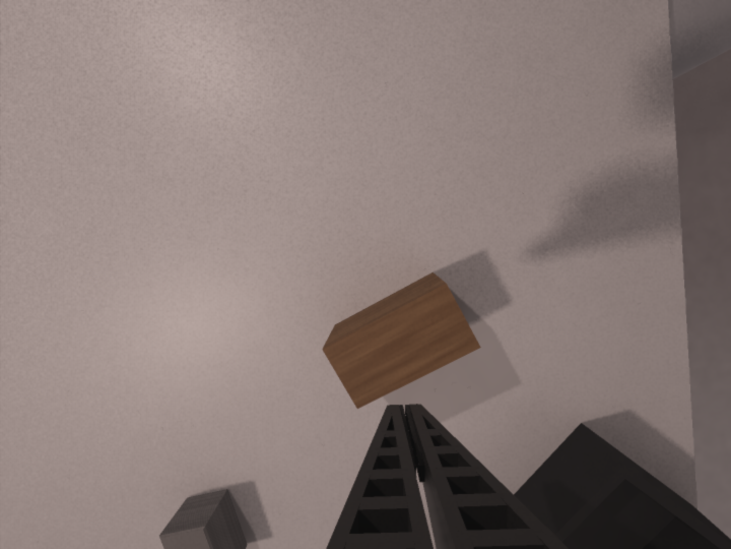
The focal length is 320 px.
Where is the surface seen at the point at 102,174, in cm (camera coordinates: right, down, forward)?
(-18.1, -6.9, 22.1)

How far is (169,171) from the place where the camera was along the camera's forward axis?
8.60 inches

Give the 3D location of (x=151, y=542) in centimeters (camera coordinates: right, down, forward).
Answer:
(-17.1, 21.4, 25.8)

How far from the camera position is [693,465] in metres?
0.23

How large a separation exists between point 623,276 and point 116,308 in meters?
0.35

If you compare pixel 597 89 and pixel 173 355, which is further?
pixel 173 355

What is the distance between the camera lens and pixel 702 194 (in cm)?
101.8

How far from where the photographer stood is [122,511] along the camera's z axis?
10.08 inches

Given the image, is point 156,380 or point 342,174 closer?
point 342,174

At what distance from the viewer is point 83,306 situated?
23.5cm

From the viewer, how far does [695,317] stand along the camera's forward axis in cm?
106.9

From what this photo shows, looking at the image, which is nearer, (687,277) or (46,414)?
(46,414)

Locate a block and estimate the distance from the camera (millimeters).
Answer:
(399,340), 176 millimeters

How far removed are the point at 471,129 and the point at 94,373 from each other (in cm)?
31.8

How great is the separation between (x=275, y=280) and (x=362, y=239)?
0.07 metres

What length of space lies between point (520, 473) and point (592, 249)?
0.541ft

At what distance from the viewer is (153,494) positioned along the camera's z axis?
0.828 ft

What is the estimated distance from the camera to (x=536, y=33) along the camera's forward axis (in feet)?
0.64
